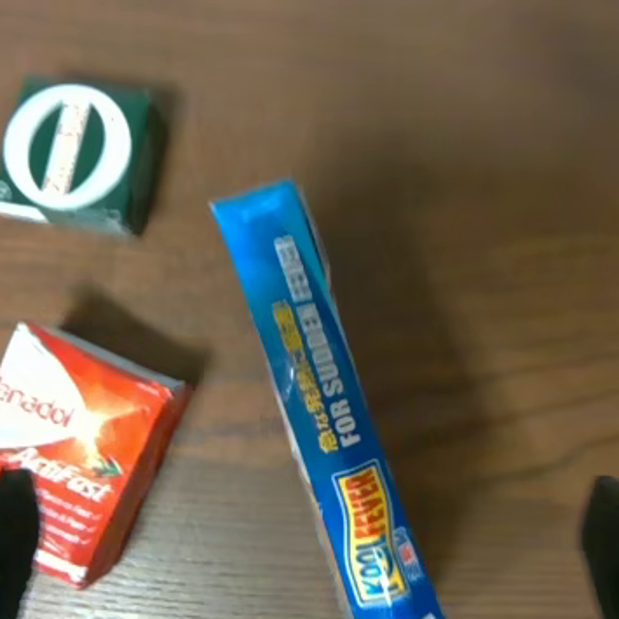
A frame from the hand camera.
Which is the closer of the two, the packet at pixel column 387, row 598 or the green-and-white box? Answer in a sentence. For the packet at pixel column 387, row 598 versus the green-and-white box, closer to the camera is the packet.
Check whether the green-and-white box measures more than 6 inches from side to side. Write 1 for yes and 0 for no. 0
